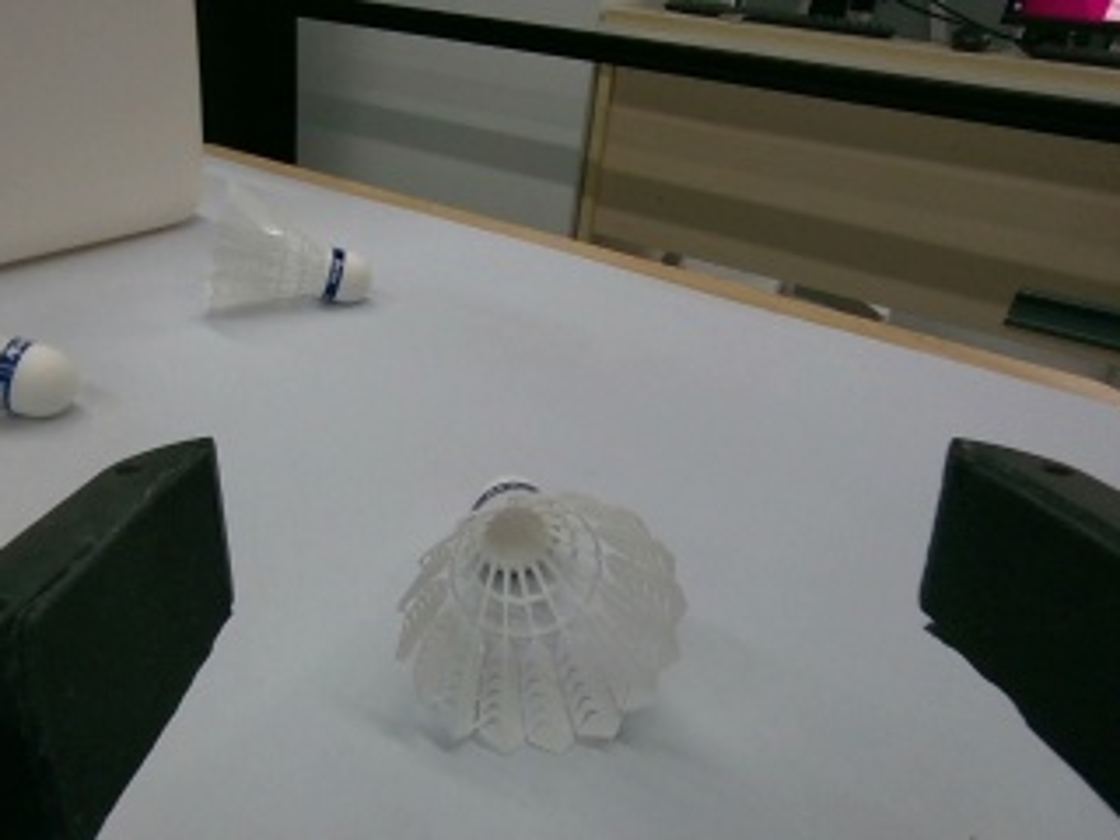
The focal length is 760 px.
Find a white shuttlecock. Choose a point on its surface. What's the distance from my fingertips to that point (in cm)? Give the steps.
Where the fingertips would meet: at (566, 463), depth: about 11.2 cm
White shuttlecock: at (540, 607), depth: about 21.0 cm
Ahead = object depth - fingertip depth = 21.0 - 11.2 = 9.8 cm
Right of the fingertips: about 0.1 cm
Down from the fingertips: about 4.5 cm
Total distance = sqrt(ahead^2 + right^2 + down^2) = sqrt(9.8^2 + 0.1^2 + 4.5^2) = 10.8 cm
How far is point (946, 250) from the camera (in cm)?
128.1
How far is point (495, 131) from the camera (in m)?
1.583
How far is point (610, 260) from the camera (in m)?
0.557
